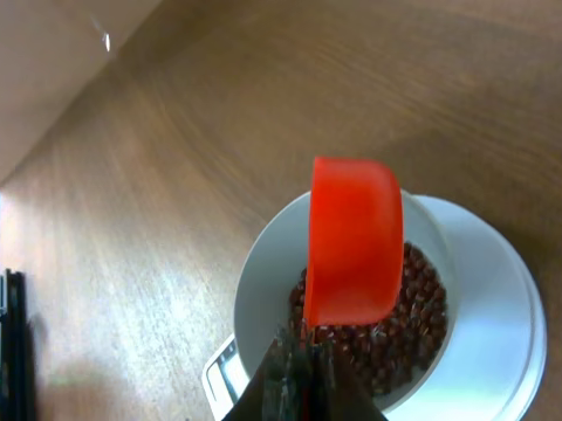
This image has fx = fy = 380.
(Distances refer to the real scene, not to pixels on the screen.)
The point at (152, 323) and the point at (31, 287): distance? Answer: roughly 0.293 m
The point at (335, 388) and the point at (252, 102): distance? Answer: roughly 0.423 m
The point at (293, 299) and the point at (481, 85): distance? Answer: roughly 0.220 m
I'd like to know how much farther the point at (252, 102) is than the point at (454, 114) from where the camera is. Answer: roughly 0.166 m
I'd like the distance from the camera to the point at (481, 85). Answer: roughly 0.284 m
